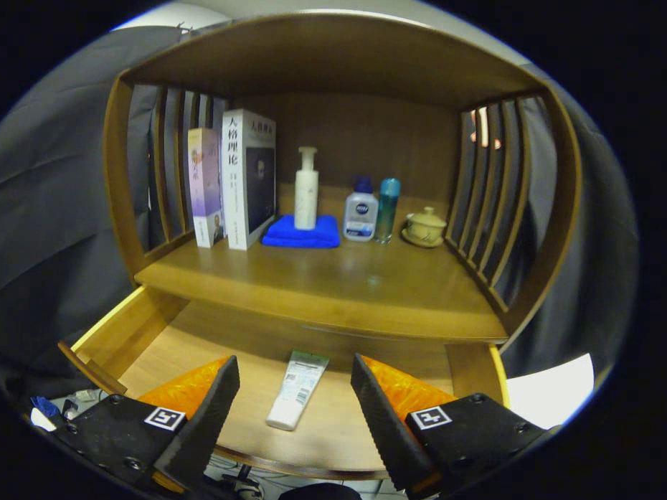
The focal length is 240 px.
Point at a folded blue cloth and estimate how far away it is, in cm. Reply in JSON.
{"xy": [301, 234], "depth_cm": 39.8}
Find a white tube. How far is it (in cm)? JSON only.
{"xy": [297, 389], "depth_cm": 24.0}
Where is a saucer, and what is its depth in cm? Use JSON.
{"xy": [422, 243], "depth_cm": 40.7}
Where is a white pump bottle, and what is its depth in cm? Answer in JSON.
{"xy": [306, 188], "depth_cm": 40.8}
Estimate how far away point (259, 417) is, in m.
0.23
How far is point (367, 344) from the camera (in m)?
0.33
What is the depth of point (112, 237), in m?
0.67
